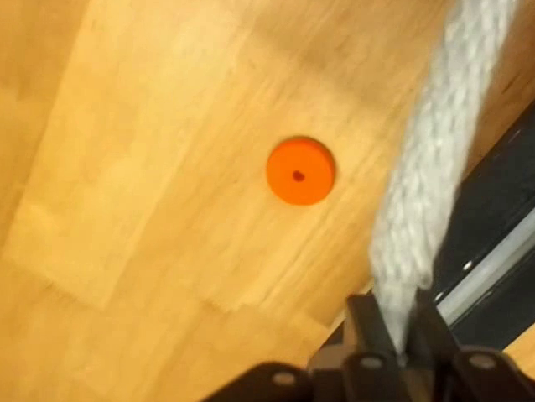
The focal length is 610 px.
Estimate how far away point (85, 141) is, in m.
0.358
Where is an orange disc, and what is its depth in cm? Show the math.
Location: (300, 166)
Edges: (266, 171), (335, 171)
Size in pixels = 335 - 266 = 69 px
True size ~ 3.7 cm
Depth = focal length * true size / size in pixels = 610 * 3.7 / 69 = 32.7 cm
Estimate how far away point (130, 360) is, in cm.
45.5
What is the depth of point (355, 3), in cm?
28.3
